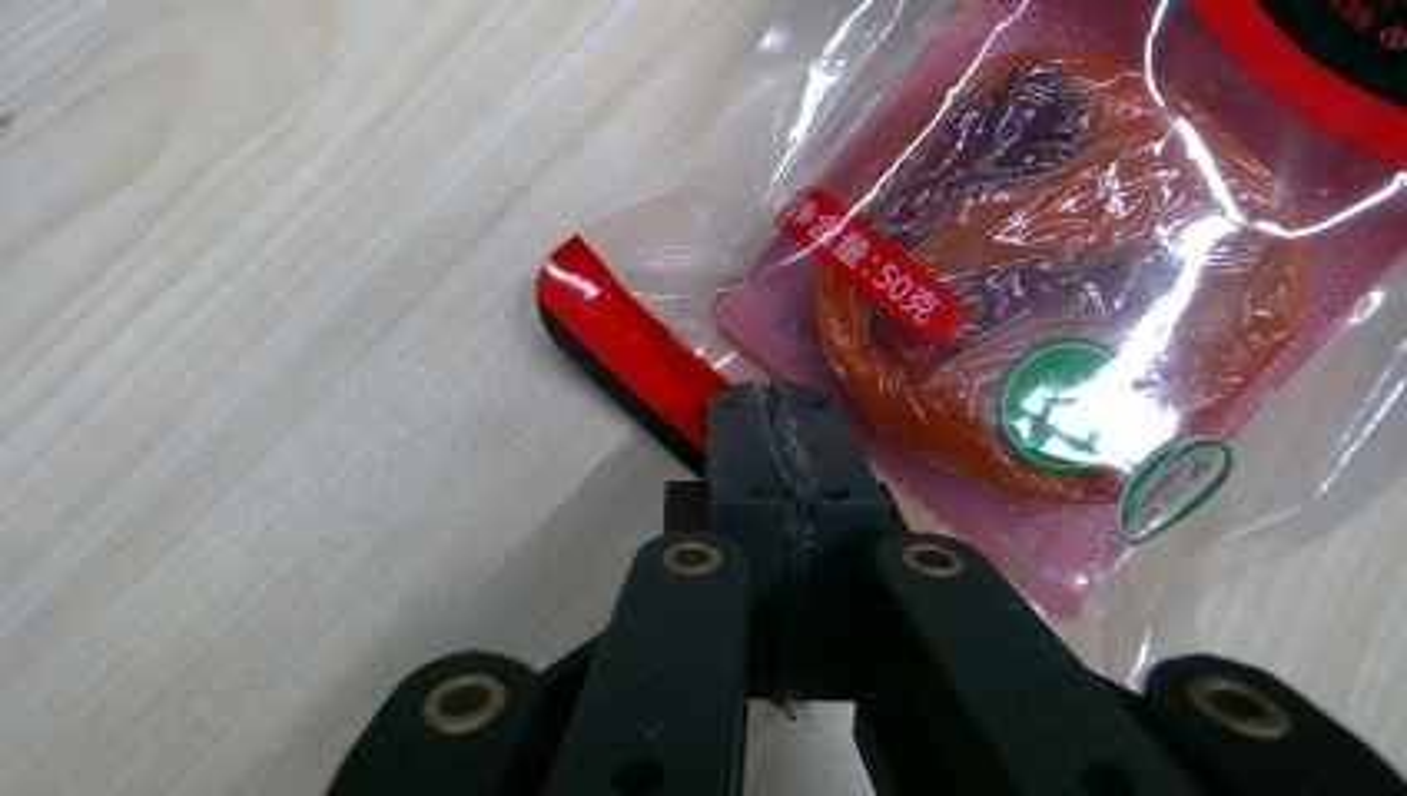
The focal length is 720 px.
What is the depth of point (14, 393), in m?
0.110
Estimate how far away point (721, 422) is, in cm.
9.1
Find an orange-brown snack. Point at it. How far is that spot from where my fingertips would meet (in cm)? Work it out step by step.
Where the fingertips would meet: pixel (765, 446), depth ≈ 11.4 cm
Orange-brown snack: pixel (1076, 200), depth ≈ 9.8 cm
Ahead = object depth - fingertip depth = 9.8 - 11.4 = -1.6 cm
Right of the fingertips ≈ 4.2 cm
Down from the fingertips ≈ -3.5 cm
Total distance = √(ahead² + right² + down²) = √((-1.6)² + 4.2² + (-3.5)²) = 5.7 cm
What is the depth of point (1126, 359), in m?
0.097
